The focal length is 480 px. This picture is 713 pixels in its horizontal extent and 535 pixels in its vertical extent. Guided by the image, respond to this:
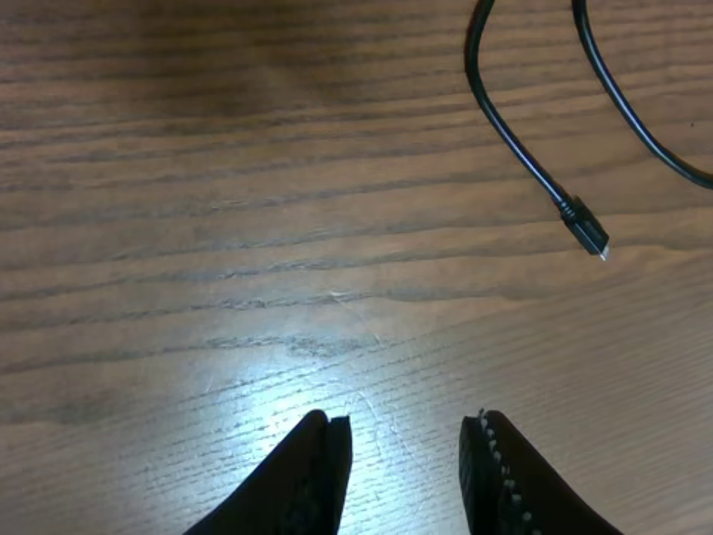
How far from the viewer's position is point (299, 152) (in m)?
0.172

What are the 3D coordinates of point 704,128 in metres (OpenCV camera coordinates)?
(0.160, -0.064, 0.204)

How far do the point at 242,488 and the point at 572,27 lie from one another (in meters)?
0.197

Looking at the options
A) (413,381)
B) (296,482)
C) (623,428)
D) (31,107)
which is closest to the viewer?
(296,482)

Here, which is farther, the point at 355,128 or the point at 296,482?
the point at 355,128

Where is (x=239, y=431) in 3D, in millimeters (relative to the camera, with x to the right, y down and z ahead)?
(-45, 64, 193)

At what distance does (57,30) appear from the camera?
15.1 centimetres

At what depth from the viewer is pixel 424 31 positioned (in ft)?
0.560

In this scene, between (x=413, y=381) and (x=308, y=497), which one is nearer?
(x=308, y=497)

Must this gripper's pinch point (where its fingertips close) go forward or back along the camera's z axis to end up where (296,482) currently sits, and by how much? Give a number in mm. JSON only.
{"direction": "back", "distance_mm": 25}

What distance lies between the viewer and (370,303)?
19.1 centimetres

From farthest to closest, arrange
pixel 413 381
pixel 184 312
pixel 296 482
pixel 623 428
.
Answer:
pixel 623 428 → pixel 413 381 → pixel 184 312 → pixel 296 482

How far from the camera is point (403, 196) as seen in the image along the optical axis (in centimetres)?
18.4

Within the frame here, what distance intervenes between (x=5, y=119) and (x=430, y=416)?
0.602 ft

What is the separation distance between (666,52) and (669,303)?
0.117 m

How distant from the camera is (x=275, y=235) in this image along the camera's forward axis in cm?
17.7

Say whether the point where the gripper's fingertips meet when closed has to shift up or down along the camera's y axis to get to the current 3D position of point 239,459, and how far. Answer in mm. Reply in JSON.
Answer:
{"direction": "down", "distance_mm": 42}

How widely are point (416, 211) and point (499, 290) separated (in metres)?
0.052

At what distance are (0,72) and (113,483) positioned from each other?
0.143 metres

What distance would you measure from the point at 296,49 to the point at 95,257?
96 mm

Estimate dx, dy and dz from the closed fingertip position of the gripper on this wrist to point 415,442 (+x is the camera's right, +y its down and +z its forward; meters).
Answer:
(0.017, 0.043, 0.116)

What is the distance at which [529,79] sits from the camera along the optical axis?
182 mm

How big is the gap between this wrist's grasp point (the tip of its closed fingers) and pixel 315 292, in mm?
97

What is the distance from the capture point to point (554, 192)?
0.193 meters

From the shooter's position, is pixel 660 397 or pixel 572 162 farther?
pixel 660 397

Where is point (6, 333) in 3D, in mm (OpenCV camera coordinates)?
(-113, 21, 168)

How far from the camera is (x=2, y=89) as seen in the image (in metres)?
0.152
